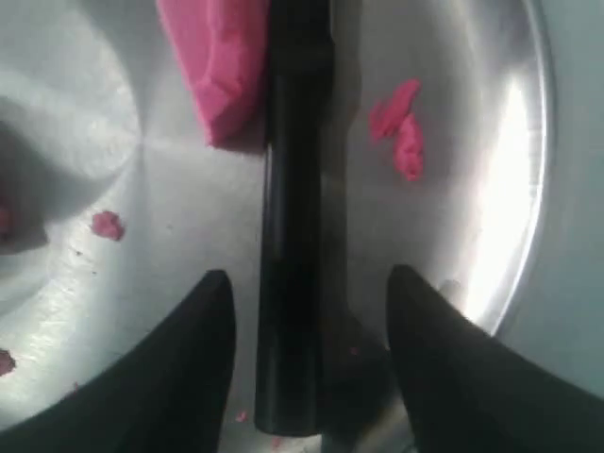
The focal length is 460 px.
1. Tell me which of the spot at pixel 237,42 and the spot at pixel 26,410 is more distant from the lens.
the spot at pixel 26,410
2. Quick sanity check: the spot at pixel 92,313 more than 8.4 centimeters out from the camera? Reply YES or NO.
YES
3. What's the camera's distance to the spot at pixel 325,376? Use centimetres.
15.5 centimeters
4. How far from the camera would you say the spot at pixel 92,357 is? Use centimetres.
16.0 centimeters
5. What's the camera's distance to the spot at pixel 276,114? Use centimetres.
14.6 centimeters
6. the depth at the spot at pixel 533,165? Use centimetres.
15.4 centimeters
